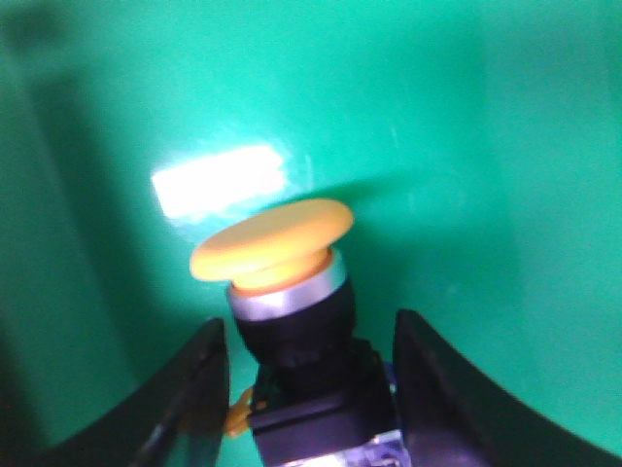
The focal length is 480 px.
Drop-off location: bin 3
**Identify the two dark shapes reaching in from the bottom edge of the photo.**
gripper fingers

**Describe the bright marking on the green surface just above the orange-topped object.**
a white, glare-like patch

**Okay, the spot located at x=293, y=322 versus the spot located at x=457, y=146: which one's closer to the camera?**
the spot located at x=293, y=322

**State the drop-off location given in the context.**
bin 3

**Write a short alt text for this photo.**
Gripper at an orange-topped dark object on green

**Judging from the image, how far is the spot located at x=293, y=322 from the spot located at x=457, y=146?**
Straight line: 0.073 m.

